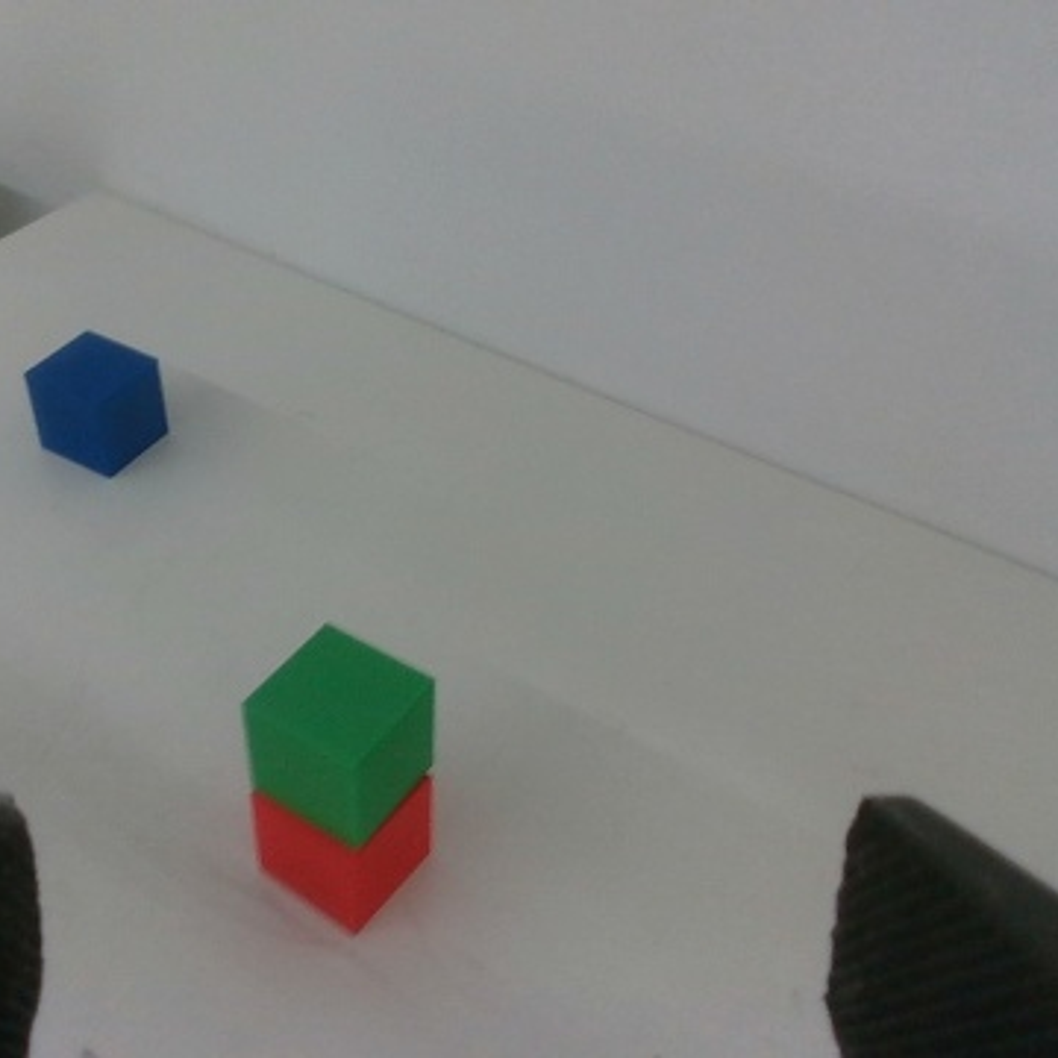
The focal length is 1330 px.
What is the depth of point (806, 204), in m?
0.629
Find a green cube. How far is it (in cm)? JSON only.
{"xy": [342, 712], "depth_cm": 46.6}
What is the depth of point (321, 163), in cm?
80.5
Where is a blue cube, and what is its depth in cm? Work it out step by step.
Location: (95, 401)
Edges: (82, 336), (116, 473)
Span in pixels = √((116 − 82)² + (473 − 336)²) = 141 px
True span ≈ 7.5 cm
Distance = focal length × true span ÷ span in pixels = 1330 × 7.5 ÷ 141 = 70.7 cm
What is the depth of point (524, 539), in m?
0.685
